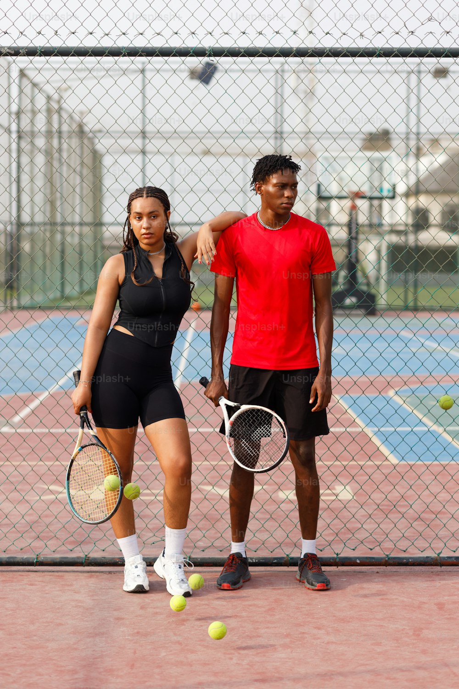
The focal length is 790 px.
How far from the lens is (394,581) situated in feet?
13.9

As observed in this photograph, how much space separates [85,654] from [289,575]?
4.48 ft

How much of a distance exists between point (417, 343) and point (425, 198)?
18.7 m

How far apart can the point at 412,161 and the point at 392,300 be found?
5366 millimetres

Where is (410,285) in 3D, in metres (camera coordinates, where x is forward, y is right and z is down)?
(29.42, 6.79, -2.23)

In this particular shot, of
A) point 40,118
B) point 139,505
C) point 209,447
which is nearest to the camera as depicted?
point 139,505

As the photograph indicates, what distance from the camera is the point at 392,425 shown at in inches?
345

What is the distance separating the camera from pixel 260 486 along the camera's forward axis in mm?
6230

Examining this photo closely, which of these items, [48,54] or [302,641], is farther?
[48,54]

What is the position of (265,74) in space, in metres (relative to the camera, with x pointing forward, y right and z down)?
(22.67, 1.05, -7.79)

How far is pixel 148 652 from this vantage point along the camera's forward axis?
3.36 metres

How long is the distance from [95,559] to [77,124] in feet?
80.5

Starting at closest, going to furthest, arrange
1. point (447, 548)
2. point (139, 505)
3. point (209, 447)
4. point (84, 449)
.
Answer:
point (84, 449) < point (447, 548) < point (139, 505) < point (209, 447)

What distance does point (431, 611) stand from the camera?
12.5 feet

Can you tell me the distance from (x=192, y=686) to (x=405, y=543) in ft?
7.13

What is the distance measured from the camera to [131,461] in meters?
4.03

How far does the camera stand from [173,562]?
4008 mm

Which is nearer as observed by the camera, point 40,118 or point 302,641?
point 302,641

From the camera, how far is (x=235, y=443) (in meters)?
4.06

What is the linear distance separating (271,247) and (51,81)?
22.1 metres

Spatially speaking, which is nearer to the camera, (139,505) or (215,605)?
(215,605)

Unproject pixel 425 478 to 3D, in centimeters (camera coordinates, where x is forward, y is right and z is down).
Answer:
(646, 161, 111)

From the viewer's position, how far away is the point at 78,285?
96.9ft
